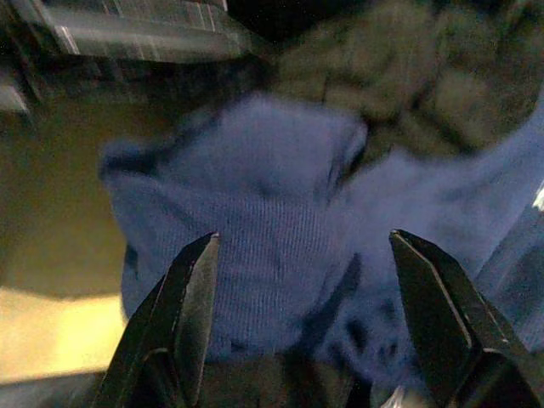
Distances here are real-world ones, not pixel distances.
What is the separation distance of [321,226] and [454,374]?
0.234 ft

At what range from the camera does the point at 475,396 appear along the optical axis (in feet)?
0.232

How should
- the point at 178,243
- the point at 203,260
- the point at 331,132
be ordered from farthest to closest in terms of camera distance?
the point at 331,132, the point at 178,243, the point at 203,260

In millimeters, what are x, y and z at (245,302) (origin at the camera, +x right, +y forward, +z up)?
(-11, 133, -39)

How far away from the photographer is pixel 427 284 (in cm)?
8.7

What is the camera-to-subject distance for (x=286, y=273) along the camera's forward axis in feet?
0.452

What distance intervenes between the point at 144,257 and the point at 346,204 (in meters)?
0.086

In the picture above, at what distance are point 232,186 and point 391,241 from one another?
63 millimetres

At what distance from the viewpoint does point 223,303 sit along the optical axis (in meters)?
0.130

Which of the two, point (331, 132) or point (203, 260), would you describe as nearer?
point (203, 260)

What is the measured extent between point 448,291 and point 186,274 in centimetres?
6.2

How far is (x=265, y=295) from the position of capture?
0.138 meters

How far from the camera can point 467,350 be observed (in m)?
0.070

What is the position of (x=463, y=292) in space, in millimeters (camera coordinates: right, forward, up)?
(44, 78, -21)

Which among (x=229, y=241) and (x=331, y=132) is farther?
(x=331, y=132)

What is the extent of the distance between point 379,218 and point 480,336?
0.082 meters

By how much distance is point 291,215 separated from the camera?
5.28 inches

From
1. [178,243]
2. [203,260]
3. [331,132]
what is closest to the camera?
[203,260]

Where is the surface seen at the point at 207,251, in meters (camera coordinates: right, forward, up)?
(-0.018, 0.096, -0.014)

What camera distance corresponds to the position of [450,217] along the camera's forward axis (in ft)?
0.504

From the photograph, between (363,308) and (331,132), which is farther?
(331,132)

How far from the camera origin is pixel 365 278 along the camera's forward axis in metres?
0.139

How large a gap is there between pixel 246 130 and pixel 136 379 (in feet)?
0.347
